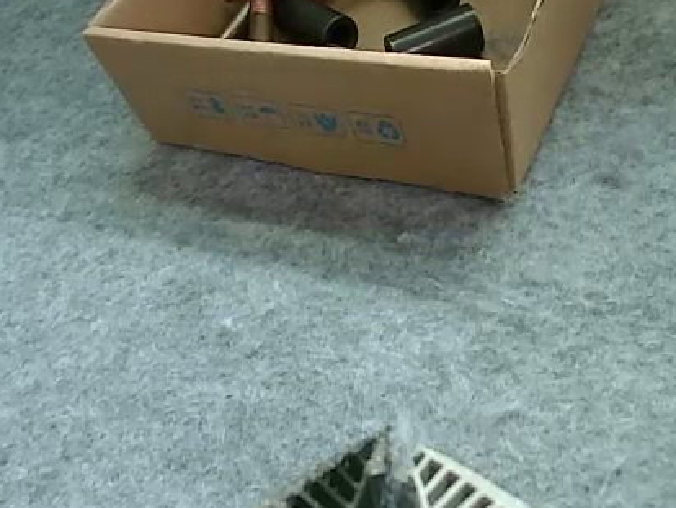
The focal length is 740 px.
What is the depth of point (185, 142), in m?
0.282
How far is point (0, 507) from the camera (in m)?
0.213
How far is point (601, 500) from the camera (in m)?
0.180
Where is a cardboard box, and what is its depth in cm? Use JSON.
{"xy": [446, 123], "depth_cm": 21.6}
